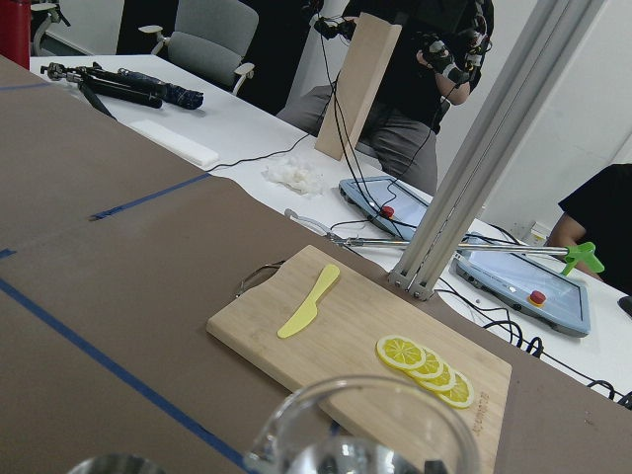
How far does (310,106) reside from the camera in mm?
1551

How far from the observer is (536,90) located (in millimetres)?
529

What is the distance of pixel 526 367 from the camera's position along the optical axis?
64.6 cm

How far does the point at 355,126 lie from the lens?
1.329 metres

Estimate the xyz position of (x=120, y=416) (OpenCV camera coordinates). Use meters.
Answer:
(-0.172, 0.158, 0.399)

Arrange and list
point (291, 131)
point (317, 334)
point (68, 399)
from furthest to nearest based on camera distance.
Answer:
point (291, 131), point (317, 334), point (68, 399)

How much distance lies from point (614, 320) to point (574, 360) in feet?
0.941

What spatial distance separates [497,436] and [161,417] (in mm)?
354

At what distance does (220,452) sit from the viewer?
0.401m

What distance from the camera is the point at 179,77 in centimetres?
150.8

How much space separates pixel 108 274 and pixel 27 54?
0.810 metres

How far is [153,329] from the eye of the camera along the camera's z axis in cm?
48.9

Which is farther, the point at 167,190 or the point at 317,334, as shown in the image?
the point at 167,190

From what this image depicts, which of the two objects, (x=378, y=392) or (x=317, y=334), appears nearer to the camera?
(x=378, y=392)

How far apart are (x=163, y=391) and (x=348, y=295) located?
10.73 inches

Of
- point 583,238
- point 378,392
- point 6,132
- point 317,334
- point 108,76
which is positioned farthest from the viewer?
point 583,238

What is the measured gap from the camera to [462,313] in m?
0.899

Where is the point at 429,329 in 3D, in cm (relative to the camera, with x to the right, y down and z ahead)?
(15.1, 12.7, 61.7)

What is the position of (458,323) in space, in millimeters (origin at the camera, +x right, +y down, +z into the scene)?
(207, 129, 669)

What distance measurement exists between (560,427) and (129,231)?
0.607 metres

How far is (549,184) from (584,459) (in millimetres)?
2093

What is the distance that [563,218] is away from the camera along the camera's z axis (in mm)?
1595

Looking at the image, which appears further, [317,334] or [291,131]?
[291,131]
